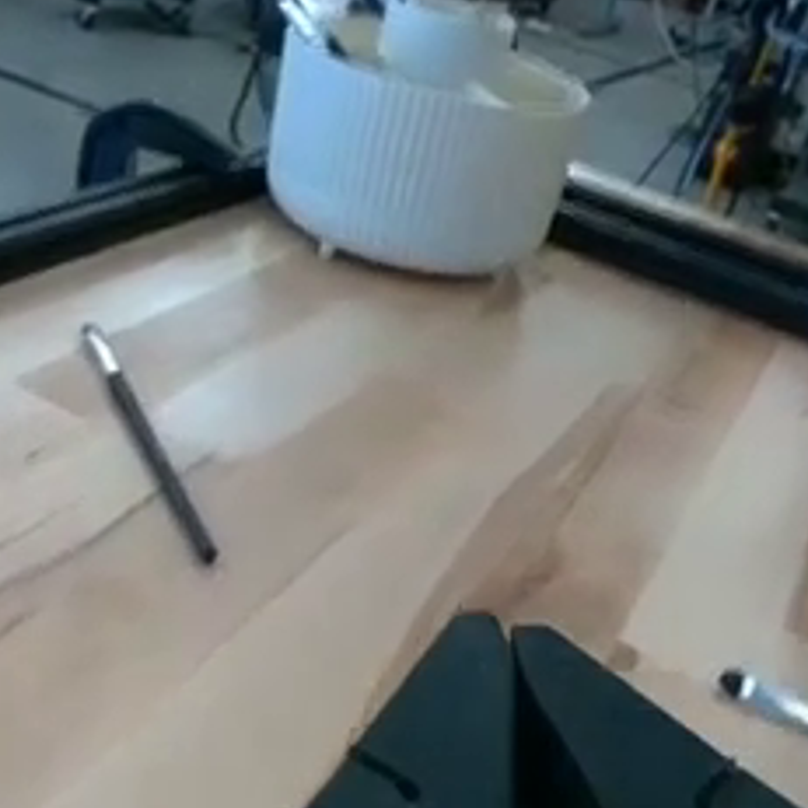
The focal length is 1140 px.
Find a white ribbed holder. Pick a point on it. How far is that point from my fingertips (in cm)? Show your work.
Where the fingertips would meet: pixel (521, 670), depth ≈ 11.0 cm
White ribbed holder: pixel (417, 176), depth ≈ 51.1 cm
Ahead = object depth - fingertip depth = 51.1 - 11.0 = 40.1 cm
Right of the fingertips ≈ -0.9 cm
Down from the fingertips ≈ -15.2 cm
Distance = √(ahead² + right² + down²) = √(40.1² + (-0.9)² + (-15.2)²) = 42.9 cm
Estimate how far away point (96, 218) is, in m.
0.49
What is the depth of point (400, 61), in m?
0.53
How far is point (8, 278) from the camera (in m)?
0.45
